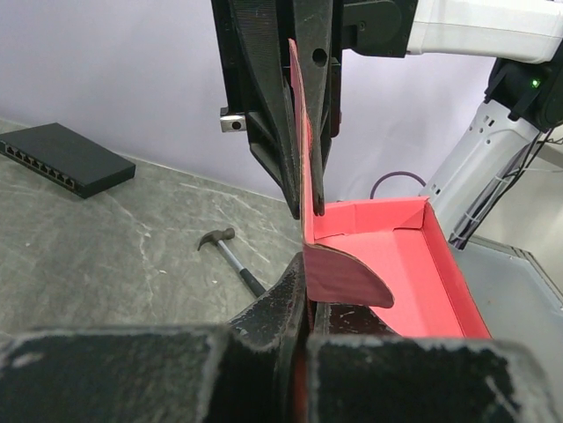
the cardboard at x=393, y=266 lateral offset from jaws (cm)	right 4.2
